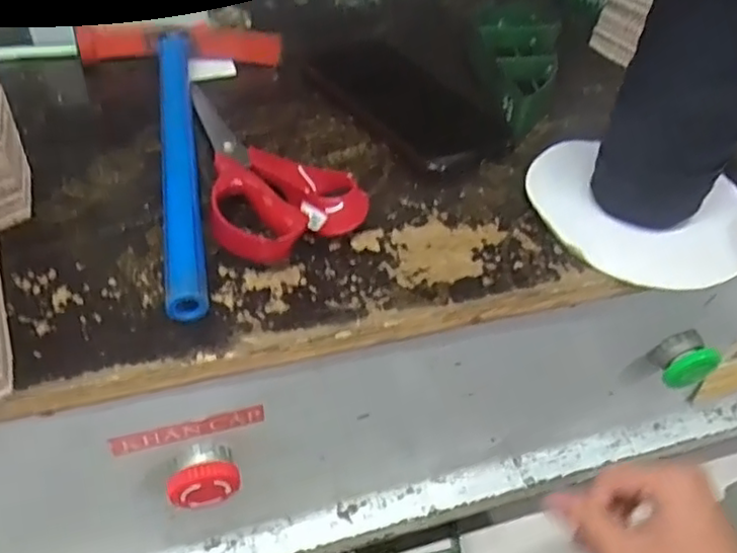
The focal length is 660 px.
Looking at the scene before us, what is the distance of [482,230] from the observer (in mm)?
388

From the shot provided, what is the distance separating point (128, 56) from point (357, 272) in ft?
0.906

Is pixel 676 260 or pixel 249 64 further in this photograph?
pixel 249 64

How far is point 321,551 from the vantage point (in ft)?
1.566

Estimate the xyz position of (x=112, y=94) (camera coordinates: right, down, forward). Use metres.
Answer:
(-0.183, -0.130, 0.476)

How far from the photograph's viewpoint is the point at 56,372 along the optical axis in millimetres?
299

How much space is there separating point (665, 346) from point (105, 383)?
0.357 meters

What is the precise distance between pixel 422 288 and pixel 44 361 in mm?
186

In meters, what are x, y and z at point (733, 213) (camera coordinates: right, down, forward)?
(0.224, -0.039, 0.409)

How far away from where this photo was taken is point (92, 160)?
41.6cm

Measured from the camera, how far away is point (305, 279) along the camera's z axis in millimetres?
351

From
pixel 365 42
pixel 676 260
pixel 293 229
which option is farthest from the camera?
pixel 365 42

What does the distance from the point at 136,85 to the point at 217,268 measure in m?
0.209

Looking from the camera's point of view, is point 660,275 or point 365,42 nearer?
point 660,275

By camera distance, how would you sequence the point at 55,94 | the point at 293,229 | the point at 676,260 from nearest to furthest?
the point at 293,229 < the point at 676,260 < the point at 55,94

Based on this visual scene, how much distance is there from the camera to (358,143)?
443mm

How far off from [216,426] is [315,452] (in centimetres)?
15.7

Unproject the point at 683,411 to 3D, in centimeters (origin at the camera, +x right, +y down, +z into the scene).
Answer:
(26.5, 11.4, 55.8)

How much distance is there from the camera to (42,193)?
15.42 inches

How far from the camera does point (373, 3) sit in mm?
608

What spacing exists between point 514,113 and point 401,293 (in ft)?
0.588

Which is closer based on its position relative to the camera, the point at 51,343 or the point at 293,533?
the point at 51,343

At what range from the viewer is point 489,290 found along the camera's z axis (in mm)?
353
